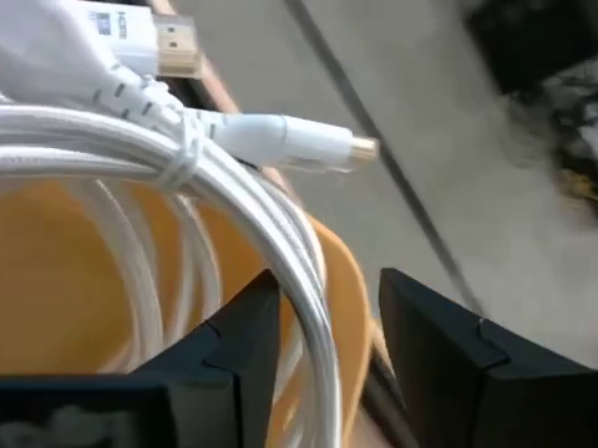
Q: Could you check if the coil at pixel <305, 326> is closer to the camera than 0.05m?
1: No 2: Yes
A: 1
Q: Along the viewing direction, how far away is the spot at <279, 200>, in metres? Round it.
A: 0.1m
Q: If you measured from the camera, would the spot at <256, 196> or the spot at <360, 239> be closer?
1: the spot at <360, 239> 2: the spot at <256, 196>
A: 2
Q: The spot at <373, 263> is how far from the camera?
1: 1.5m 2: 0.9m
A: 1
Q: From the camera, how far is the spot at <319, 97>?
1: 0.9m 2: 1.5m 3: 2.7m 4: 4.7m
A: 2
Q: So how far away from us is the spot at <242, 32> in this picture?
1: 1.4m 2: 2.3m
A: 1
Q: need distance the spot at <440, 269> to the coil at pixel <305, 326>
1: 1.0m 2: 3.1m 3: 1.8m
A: 3
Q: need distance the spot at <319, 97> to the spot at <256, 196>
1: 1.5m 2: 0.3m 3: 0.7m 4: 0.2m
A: 1
